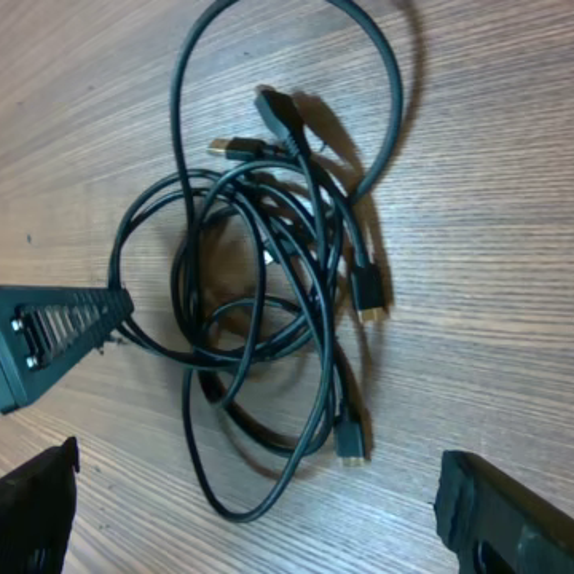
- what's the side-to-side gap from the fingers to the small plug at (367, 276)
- right: 2 in
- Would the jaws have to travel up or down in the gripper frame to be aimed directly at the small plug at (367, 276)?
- down
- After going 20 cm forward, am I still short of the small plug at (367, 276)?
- nope
